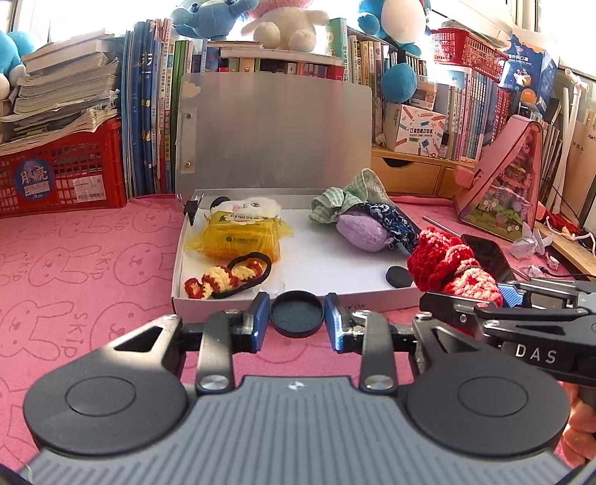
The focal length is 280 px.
Tapping the pink rabbit-print table cloth @ x=83, y=278 on its right edge sends it which way, toward the centre or away from the centre of the image?
Answer: away from the centre
Suppose the planner flips the frame vertically. Which side, right or left, holds the pink rabbit-print table cloth @ x=83, y=278?
Answer: left
